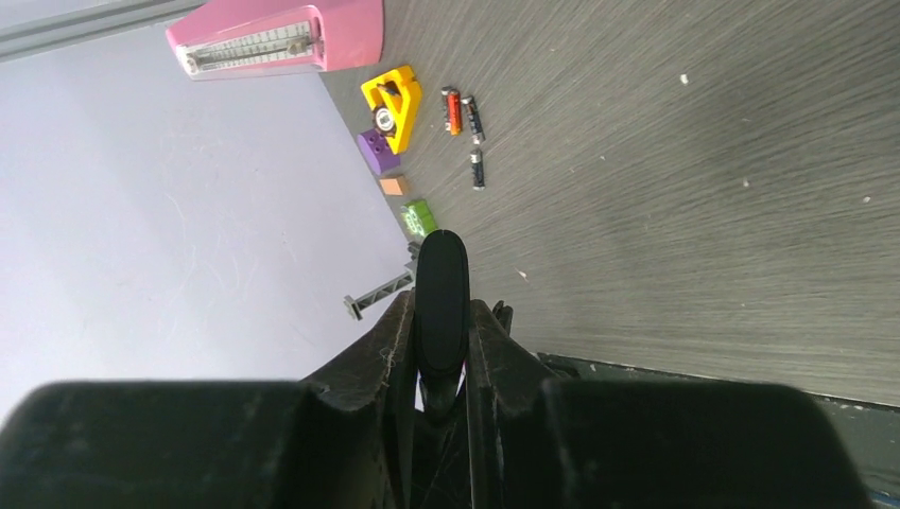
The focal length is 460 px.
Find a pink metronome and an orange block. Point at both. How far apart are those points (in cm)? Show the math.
Pink metronome: at (242, 37), depth ~ 44.0 cm
Orange block: at (395, 186), depth ~ 66.2 cm
Difference in the image plane ~ 16.3 cm
Depth difference = 66.2 - 44.0 = 22.2 cm
Distance = sqrt(difference in the image plane**2 + depth difference**2) = sqrt(16.3**2 + 22.2**2) = 27.5 cm
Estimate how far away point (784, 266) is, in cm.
23.7
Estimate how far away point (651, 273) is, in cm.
32.2
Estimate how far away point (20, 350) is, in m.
0.637
